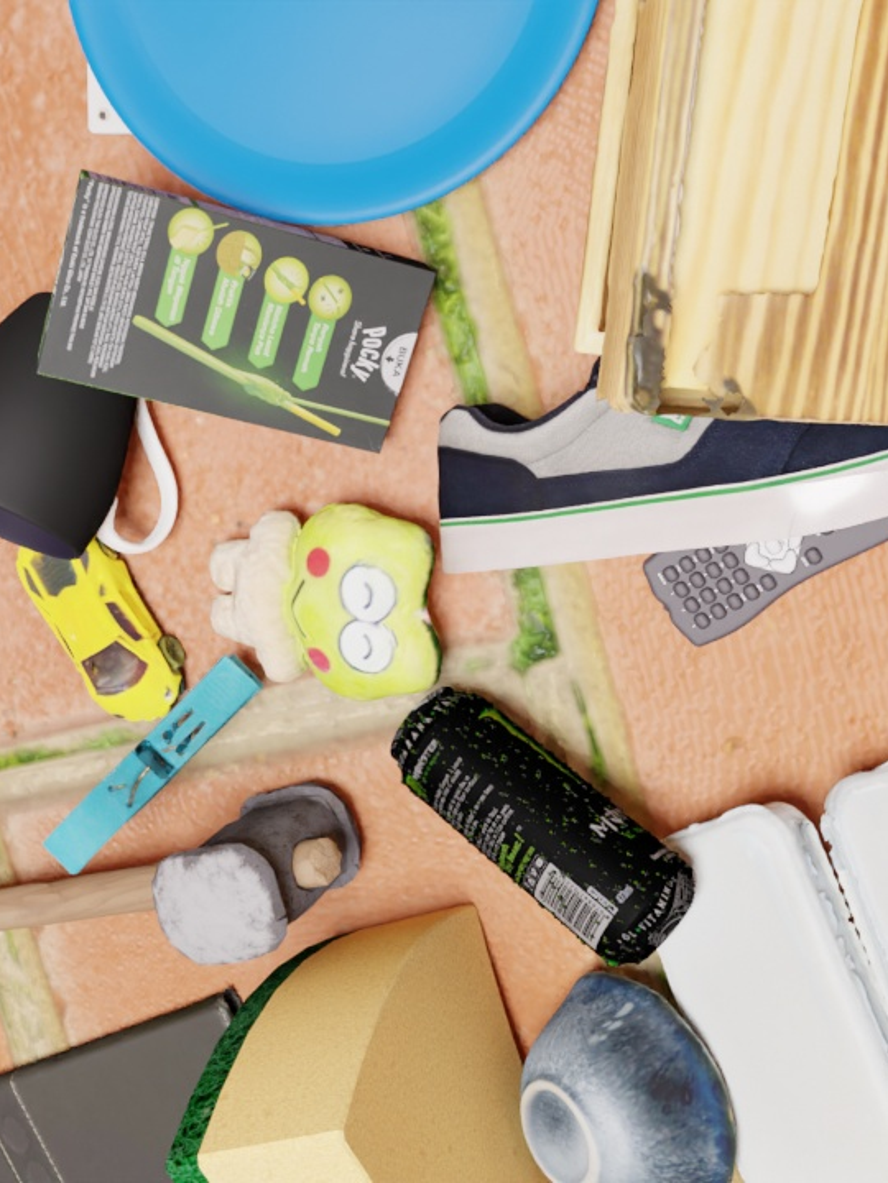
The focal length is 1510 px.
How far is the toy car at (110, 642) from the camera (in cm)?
72.0
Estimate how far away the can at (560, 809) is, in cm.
63.8
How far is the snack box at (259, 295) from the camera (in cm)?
62.4
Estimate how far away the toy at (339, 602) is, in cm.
67.1
